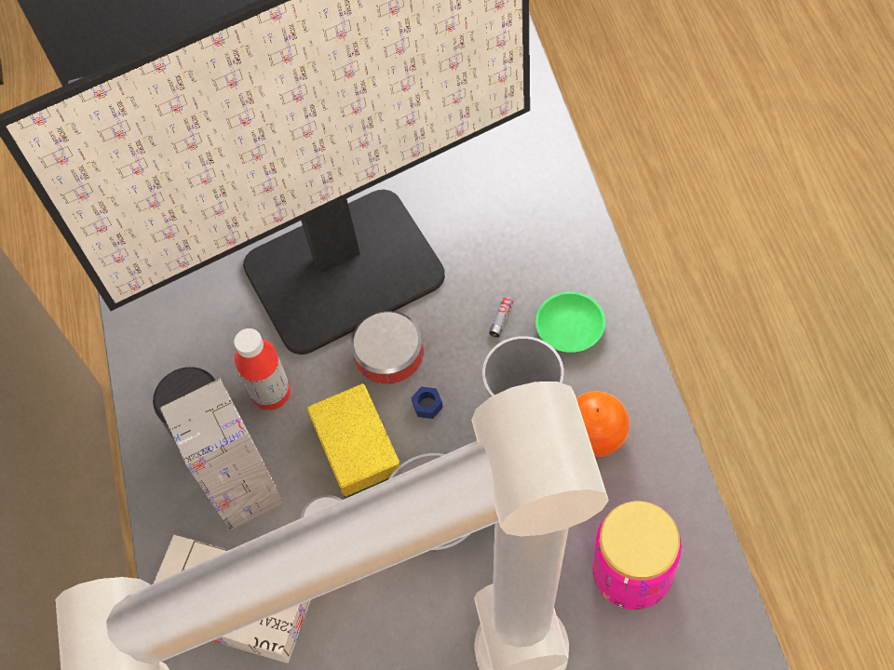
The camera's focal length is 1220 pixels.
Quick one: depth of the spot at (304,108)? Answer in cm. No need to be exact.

125

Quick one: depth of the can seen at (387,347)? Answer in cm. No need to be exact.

144

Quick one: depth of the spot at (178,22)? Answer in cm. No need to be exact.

168

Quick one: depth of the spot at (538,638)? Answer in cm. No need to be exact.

115

